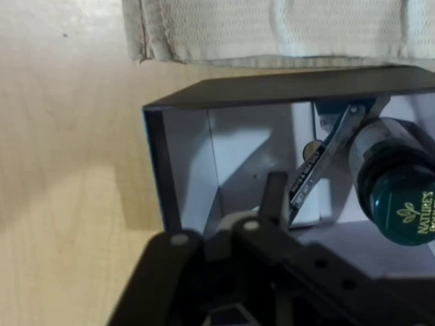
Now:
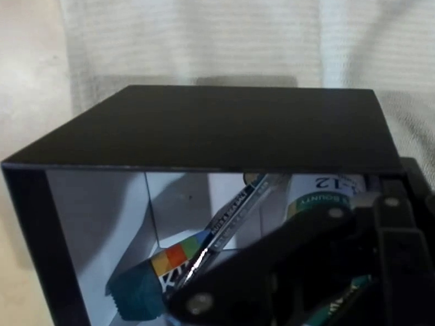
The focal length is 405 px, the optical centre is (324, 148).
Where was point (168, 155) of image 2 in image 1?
moved
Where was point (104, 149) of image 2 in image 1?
moved
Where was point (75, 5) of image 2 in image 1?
out of view
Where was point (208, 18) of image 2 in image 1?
out of view
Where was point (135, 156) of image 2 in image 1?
moved
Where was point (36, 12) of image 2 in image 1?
out of view
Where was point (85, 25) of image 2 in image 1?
out of view
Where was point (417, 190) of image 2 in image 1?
on the gripper
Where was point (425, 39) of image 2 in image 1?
out of view
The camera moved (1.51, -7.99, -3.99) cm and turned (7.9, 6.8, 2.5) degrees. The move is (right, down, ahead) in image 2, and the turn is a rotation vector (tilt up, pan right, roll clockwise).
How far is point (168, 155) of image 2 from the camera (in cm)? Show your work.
Match in image 1: it moved, so can't triangulate
Depth: about 14.9 cm
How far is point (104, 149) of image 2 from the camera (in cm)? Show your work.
Match in image 1: it moved, so can't triangulate
Depth: about 15.2 cm
